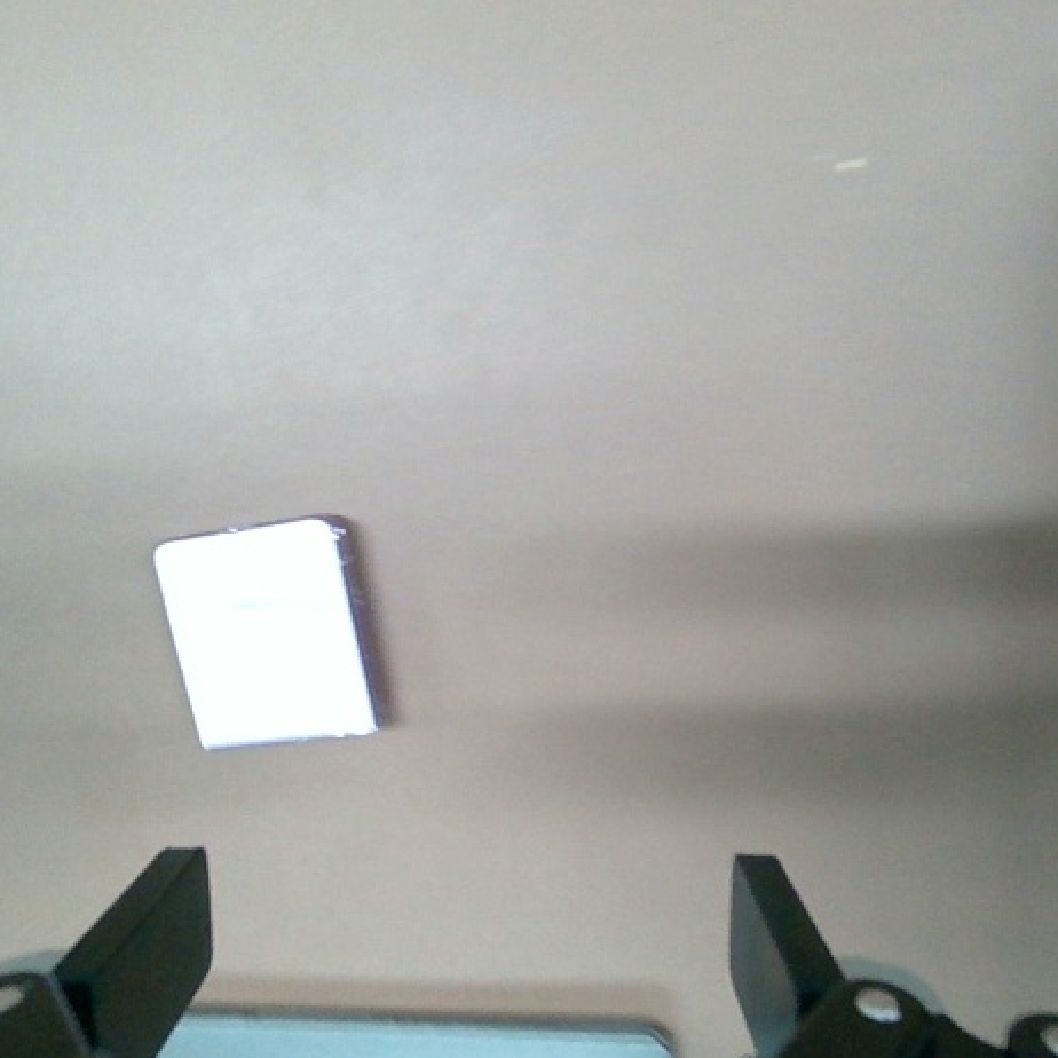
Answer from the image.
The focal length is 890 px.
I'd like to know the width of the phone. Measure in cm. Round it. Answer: Close to 8 centimeters.
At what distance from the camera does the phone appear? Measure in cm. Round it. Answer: The depth is 35 centimeters.
